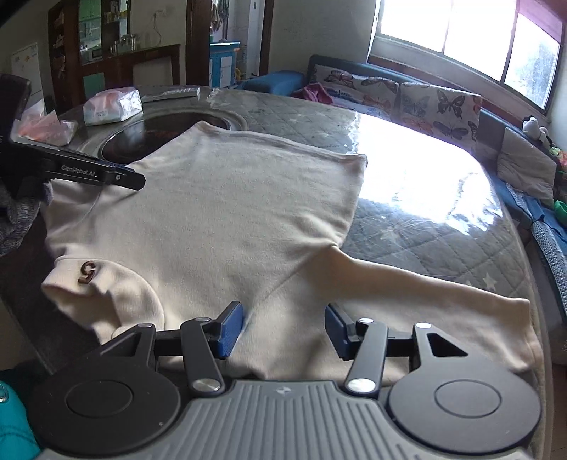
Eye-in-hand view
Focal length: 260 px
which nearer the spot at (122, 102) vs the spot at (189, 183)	the spot at (189, 183)
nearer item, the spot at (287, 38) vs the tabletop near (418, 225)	the tabletop near (418, 225)
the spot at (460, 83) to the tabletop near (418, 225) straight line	258 centimetres
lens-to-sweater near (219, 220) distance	23 centimetres
